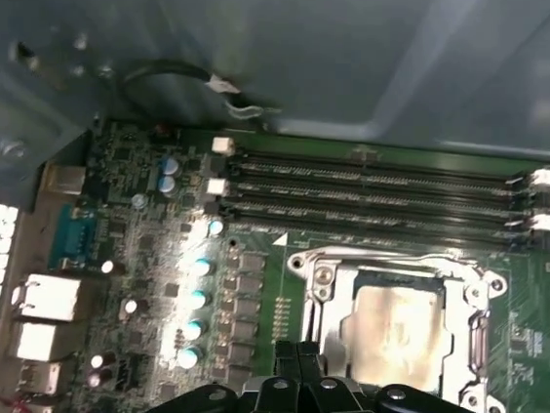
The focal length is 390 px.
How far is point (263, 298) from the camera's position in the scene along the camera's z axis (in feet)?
0.603

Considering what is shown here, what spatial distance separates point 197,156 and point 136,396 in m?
0.118

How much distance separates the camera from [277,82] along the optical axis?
15.4cm

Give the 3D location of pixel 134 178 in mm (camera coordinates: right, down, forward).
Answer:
(-72, -14, 196)

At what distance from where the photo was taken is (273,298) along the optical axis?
0.602 feet

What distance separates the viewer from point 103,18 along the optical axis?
0.401 ft

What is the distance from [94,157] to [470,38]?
0.559ft

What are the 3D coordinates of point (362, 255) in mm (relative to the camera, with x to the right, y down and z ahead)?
(41, 23, 183)

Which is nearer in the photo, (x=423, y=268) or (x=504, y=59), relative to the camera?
(x=504, y=59)

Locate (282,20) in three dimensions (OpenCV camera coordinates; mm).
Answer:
(2, -56, 116)

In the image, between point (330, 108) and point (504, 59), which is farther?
point (330, 108)

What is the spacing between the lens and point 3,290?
15.2cm

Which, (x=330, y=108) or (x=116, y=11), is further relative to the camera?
(x=330, y=108)

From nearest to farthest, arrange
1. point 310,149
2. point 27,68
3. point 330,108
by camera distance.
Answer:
point 27,68 < point 330,108 < point 310,149

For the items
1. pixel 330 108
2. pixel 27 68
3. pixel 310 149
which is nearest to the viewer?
pixel 27 68

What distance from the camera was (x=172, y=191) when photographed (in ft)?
0.622

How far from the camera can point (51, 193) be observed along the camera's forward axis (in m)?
0.172

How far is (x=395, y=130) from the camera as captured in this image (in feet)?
0.593

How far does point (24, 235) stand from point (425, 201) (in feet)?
0.594

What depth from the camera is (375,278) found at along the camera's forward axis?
17.9cm

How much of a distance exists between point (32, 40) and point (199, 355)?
0.139 m

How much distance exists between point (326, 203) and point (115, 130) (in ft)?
0.377

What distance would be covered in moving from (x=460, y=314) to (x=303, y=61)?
0.423ft
